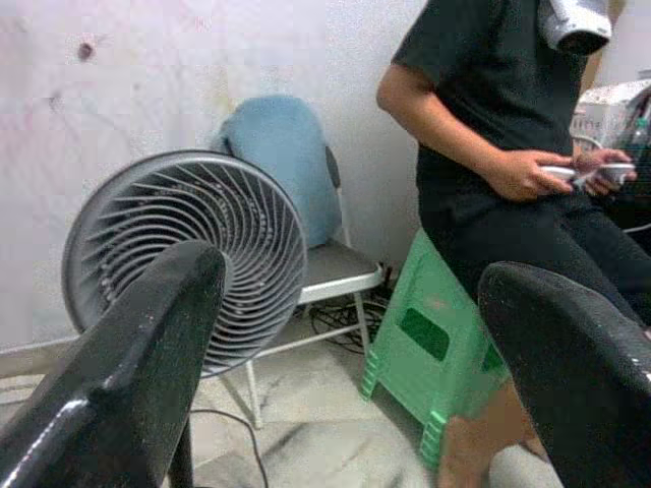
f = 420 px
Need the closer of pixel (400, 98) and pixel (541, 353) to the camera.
The nearer one is pixel (541, 353).
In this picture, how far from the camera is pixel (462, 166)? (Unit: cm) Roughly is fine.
Close to 85cm.
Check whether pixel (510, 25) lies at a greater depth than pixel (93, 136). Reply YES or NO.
NO.
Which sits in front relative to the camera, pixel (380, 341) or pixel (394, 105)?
It's pixel (394, 105).
